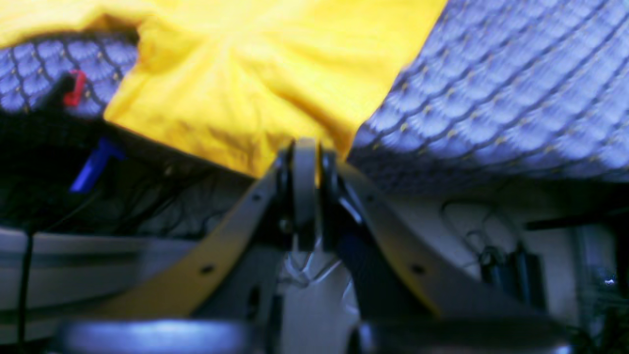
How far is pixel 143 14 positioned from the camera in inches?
9.41

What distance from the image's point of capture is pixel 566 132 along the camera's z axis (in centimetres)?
21.0

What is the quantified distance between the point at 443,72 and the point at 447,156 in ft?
0.238

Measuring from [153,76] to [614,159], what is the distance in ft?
1.248

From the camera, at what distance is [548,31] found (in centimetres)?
23.6

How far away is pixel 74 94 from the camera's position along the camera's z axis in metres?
0.233

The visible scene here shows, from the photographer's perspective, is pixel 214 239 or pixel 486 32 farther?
pixel 486 32

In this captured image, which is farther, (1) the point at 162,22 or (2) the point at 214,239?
(1) the point at 162,22

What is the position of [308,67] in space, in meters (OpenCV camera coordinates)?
(-0.006, -0.094, 0.229)

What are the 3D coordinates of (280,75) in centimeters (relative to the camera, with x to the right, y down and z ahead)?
(-2.9, -8.5, 22.6)

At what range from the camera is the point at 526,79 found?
222 millimetres

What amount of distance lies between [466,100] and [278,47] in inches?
6.45

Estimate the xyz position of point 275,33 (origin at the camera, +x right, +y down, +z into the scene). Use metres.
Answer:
(-0.035, -0.128, 0.239)

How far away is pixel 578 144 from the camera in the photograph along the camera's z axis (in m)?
0.207

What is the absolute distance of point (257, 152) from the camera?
0.229m

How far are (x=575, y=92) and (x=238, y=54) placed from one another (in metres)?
0.283

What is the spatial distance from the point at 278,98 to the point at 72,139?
0.221m

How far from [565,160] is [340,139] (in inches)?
6.91

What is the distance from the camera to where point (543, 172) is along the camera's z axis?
22.2 centimetres

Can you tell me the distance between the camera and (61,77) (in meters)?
0.225

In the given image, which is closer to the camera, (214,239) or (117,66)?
(214,239)
